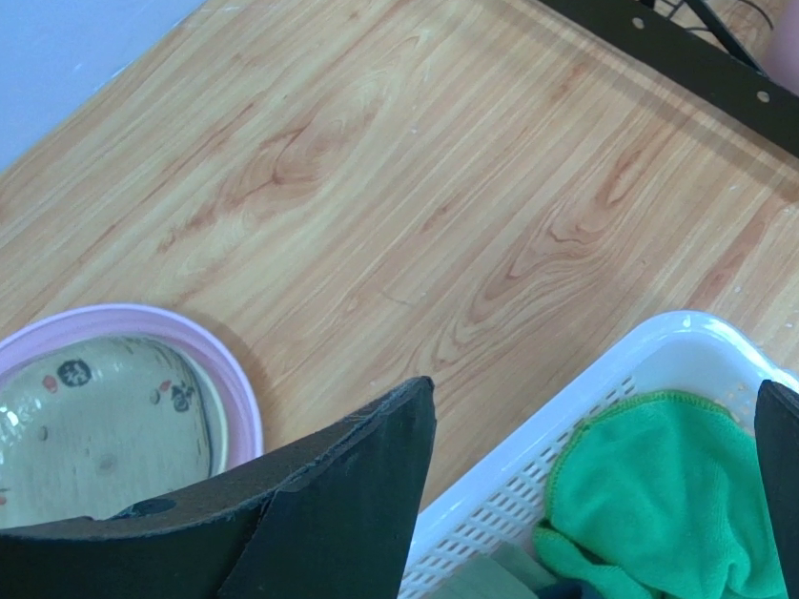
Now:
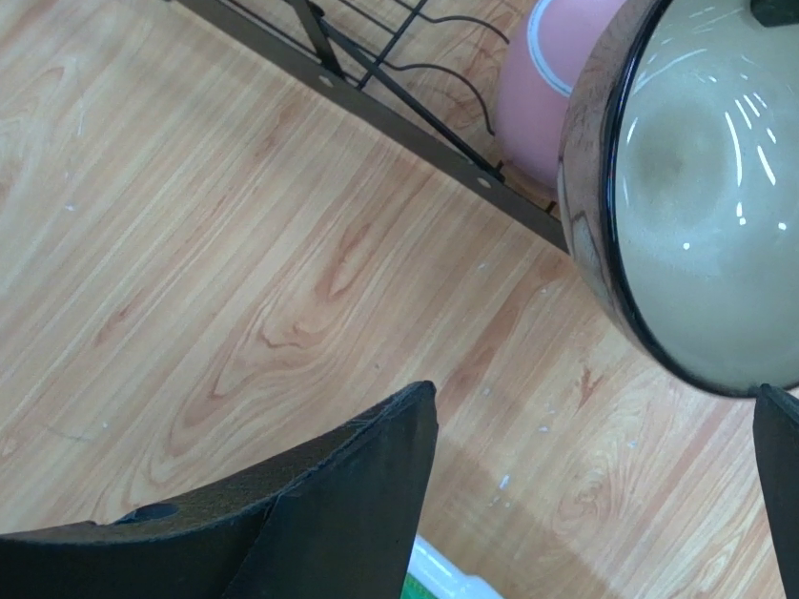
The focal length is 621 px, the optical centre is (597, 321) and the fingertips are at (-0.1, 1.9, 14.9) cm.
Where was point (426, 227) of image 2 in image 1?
[686, 156]
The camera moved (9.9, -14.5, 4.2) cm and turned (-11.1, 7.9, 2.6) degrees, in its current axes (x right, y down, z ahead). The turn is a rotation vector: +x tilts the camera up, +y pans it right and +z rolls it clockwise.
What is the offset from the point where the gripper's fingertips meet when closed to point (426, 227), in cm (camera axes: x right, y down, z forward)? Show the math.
Same point in image 1: (686, 156)
Lens distortion: small
Without the rotation = (686, 156) rotated by (11.1, -7.9, -2.6) degrees = (592, 18)
Parallax in y = 18 - 227 = -209 px
Pixels from centre = 18 - 321 = -303 px
Depth = (focal length * move down - pixels from centre * move ahead) / parallax = (621 * (-14.5) - (-303) * 4.2) / (-209) = (-9004.5 - (-1272.6)) / (-209) = -7731.9 / (-209) = 37.0 cm
Right of the camera = (x - centre x) * depth / focal length = (426 - 597) * 37.0 / 621 = -10.2 cm
Down from the camera = (y - centre y) * depth / focal length = (227 - 321) * 37.0 / 621 = -5.6 cm
Offset = (right, down, depth) - fingertips = (-10.2, -5.6, 37.0) - (-0.1, 1.9, 14.9) = (-10.1, -7.5, 22.1) cm
Between the fingers? no
